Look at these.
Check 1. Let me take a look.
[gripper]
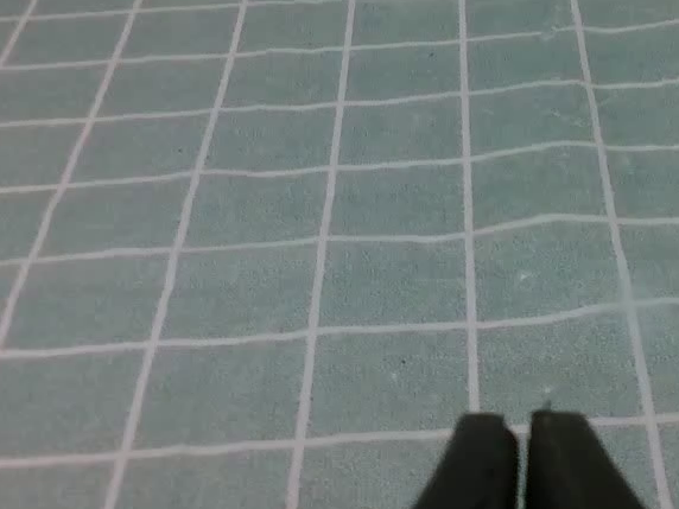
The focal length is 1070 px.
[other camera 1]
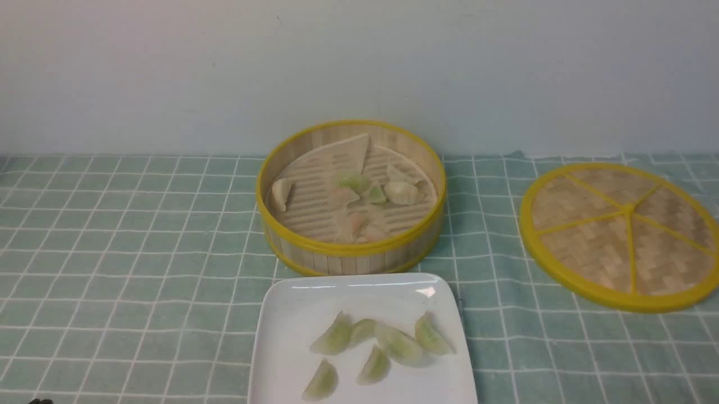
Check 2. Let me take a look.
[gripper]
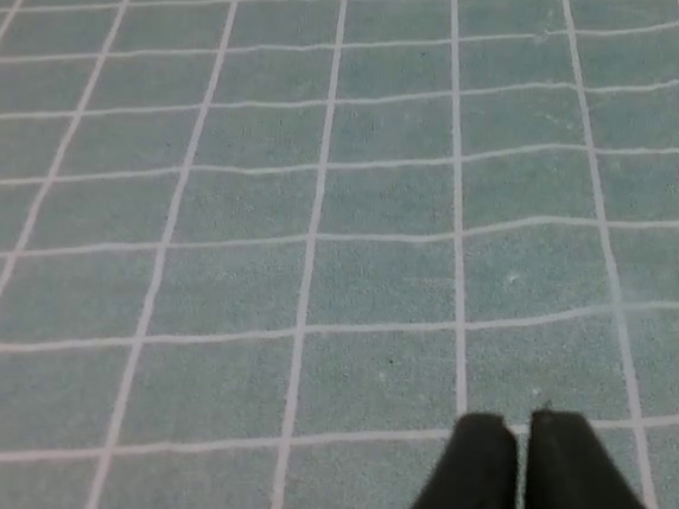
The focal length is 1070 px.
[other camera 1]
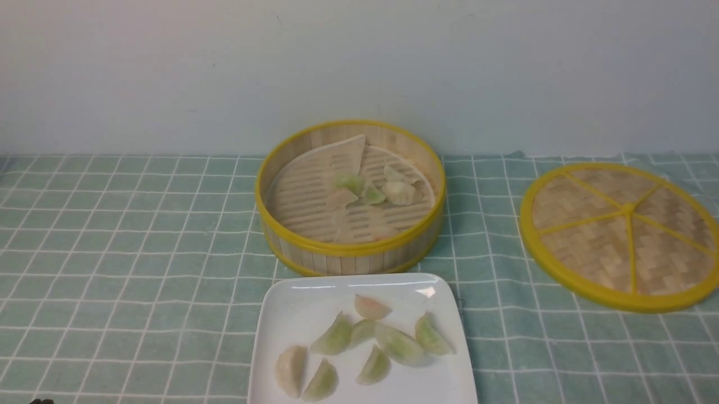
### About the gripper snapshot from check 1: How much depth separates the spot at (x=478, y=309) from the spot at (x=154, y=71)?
12.3 cm.

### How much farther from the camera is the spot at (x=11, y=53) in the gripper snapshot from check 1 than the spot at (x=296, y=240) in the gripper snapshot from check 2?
11.4 cm.

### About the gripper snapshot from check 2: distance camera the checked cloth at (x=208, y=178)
38.4 cm.

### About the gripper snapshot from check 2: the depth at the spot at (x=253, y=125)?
40.6 cm.

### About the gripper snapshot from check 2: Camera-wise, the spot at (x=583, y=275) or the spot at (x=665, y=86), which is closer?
The spot at (x=583, y=275).

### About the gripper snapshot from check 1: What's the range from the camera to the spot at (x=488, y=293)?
32.5 cm.

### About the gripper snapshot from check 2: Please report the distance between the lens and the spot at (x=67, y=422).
31.2 cm.

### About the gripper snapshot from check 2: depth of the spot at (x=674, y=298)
31.2 cm.

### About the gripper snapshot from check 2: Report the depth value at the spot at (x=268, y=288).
33.9 cm.

